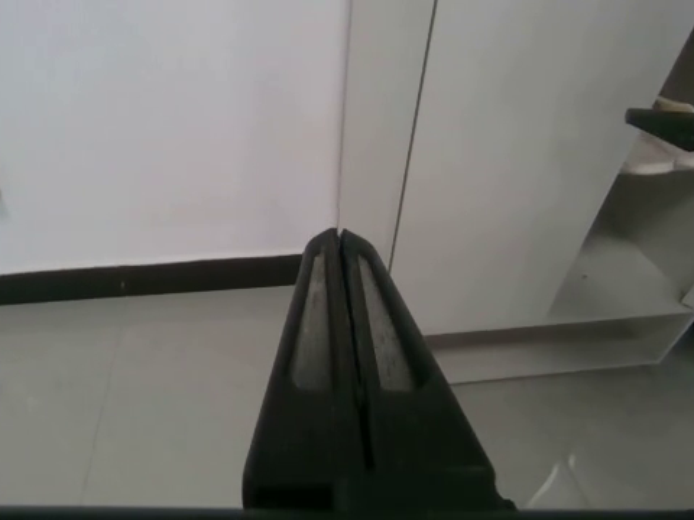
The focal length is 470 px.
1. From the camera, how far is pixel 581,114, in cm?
Around 45.7cm.
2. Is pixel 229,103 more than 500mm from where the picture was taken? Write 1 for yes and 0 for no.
1
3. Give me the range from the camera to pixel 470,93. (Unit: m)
Around 0.412m.
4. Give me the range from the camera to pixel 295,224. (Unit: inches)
Around 29.9in.
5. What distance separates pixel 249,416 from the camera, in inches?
Around 25.5in.
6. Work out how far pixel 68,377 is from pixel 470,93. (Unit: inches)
Around 25.7in.
